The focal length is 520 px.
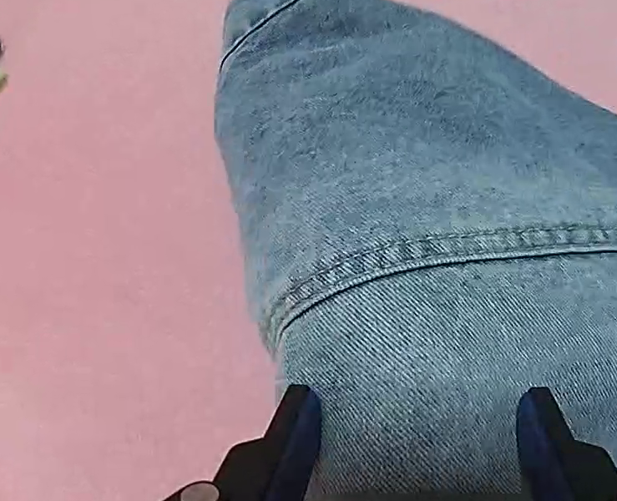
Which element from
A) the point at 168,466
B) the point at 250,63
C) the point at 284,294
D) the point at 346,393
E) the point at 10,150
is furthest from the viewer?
the point at 10,150

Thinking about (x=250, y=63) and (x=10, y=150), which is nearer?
(x=250, y=63)

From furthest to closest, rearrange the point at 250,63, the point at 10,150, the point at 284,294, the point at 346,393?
the point at 10,150 → the point at 250,63 → the point at 284,294 → the point at 346,393

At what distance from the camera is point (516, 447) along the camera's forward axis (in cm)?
10.5

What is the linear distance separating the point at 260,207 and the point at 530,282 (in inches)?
3.35

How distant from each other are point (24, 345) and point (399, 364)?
0.174 m

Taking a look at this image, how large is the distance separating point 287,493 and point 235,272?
13.8 centimetres

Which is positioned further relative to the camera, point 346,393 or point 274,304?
point 274,304

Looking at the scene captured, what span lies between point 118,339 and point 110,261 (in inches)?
1.56

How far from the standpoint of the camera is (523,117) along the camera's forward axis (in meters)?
0.165

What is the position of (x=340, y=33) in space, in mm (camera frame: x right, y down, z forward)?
(10, -87, 195)

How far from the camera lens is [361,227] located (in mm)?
137

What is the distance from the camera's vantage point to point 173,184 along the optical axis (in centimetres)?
24.9

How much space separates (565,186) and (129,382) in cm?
17.5

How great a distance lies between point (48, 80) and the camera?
31.3 centimetres

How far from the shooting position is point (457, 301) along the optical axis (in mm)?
123

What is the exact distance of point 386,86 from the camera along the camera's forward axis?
168 mm

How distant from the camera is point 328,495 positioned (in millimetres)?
109

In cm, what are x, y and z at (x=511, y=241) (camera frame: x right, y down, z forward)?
(5.5, -0.3, 13.2)

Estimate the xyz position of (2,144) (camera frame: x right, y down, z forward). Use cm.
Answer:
(-19.8, -6.6, 27.9)

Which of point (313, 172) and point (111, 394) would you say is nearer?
point (313, 172)

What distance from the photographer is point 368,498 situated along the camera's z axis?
10.5cm
